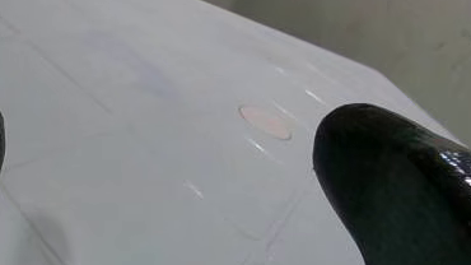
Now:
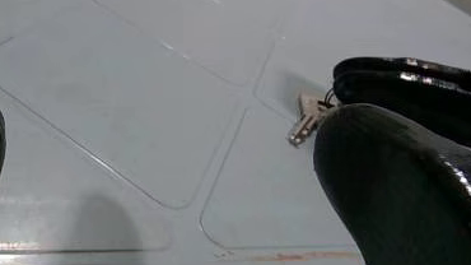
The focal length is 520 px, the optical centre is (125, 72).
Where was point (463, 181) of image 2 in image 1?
on the gripper
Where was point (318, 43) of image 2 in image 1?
out of view
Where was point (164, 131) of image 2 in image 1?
out of view
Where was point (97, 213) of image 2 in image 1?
out of view
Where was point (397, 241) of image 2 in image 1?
on the gripper
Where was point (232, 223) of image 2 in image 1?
out of view
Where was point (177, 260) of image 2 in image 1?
out of view
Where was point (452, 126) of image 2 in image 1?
out of view
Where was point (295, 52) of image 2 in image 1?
out of view
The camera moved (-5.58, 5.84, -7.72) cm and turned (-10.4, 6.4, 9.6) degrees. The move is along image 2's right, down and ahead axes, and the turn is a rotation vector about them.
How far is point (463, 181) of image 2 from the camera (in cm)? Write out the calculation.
In image 1: it moves with the camera, so can't triangulate
Depth ~ 6.8 cm
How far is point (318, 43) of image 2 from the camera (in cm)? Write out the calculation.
In image 1: out of view, so can't triangulate
Depth ~ 36.9 cm
